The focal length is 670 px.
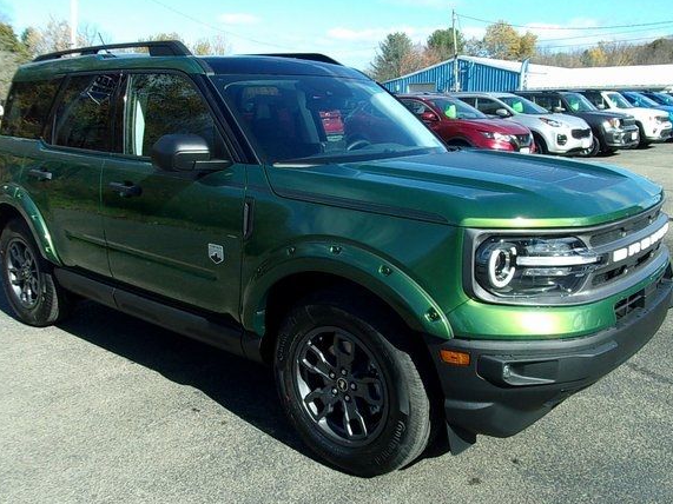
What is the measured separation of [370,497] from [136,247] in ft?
6.55

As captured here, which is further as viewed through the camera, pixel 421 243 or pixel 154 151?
pixel 154 151

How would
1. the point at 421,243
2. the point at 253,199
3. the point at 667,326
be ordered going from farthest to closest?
1. the point at 667,326
2. the point at 253,199
3. the point at 421,243

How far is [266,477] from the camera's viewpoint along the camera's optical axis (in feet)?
10.2

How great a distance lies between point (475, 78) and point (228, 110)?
49858 millimetres

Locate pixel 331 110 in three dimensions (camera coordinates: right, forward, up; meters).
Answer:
(-0.03, 3.94, 0.84)

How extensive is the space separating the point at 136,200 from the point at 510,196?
2.19 meters

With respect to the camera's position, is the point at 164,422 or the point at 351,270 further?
the point at 164,422

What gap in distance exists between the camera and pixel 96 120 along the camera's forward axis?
4.34 metres

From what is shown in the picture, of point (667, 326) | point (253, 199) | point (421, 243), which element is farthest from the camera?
point (667, 326)

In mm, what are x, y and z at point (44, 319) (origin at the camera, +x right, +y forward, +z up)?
(-2211, 5036, -512)

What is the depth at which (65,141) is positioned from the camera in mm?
4589

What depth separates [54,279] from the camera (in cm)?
488

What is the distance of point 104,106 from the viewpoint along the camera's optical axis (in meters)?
4.28

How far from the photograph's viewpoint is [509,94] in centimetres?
1828

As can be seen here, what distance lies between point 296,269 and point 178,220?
0.90m

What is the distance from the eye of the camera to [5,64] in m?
51.8

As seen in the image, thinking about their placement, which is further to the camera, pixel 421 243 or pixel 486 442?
pixel 486 442

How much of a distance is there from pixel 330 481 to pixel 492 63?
1970 inches

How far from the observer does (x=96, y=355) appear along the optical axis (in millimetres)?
4602

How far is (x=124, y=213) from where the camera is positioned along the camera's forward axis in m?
3.96

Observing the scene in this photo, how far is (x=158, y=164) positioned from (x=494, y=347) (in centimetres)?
187

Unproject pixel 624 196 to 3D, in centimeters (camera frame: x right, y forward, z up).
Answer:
(131, 304, 26)
